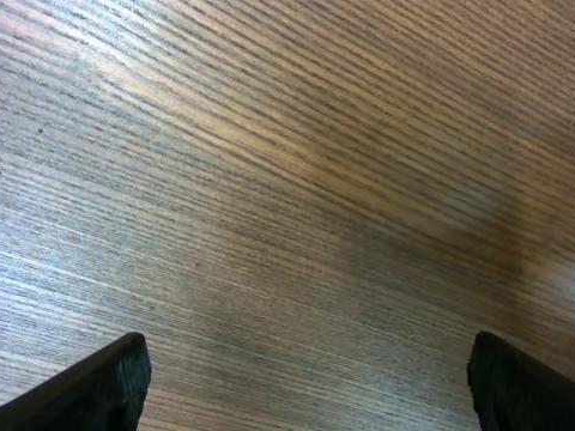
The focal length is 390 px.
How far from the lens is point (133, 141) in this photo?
0.122 meters

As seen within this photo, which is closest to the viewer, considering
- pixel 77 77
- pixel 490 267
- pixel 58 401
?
pixel 58 401

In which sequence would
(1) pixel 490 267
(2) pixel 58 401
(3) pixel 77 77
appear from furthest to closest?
(1) pixel 490 267 > (3) pixel 77 77 > (2) pixel 58 401

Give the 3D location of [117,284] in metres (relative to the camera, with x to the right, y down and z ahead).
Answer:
(-0.057, 0.023, 0.134)

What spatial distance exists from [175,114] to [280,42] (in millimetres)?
39

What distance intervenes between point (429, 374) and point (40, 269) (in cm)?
14.5

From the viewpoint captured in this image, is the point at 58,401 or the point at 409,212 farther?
the point at 409,212

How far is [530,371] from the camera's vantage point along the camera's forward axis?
0.070m

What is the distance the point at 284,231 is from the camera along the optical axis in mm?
132

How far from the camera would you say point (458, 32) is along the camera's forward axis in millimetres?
118

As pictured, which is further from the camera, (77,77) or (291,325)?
(291,325)

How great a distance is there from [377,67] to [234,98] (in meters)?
0.046

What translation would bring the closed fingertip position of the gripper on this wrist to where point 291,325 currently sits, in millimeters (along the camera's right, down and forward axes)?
(-4, 6, 46)

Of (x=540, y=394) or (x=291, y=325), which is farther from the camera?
(x=291, y=325)

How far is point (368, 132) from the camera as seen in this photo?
124 mm

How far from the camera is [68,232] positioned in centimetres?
12.9

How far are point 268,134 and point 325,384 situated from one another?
9.6cm

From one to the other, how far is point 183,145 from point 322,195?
0.047m

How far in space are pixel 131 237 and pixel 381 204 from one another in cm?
8.4

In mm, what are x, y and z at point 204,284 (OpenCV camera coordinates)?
(-28, 24, 135)

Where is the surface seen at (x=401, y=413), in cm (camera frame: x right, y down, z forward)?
(4.6, 8.0, 15.3)

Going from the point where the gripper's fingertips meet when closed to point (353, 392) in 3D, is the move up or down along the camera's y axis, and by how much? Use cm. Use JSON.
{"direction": "down", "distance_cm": 3.5}

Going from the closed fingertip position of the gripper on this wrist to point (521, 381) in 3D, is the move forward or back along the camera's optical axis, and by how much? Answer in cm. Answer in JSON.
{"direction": "back", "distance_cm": 2.4}

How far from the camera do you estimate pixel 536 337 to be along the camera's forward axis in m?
0.147

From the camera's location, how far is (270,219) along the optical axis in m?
0.130

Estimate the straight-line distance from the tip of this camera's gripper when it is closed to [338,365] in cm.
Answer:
5.8

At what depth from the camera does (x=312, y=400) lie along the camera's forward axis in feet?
0.491
